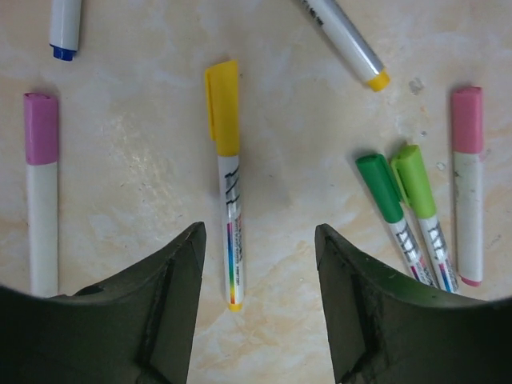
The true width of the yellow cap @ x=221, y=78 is 1.4 cm.
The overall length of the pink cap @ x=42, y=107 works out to 3.1 cm.
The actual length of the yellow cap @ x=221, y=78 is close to 4.0 cm.
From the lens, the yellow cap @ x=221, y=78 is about 13.1 cm away.
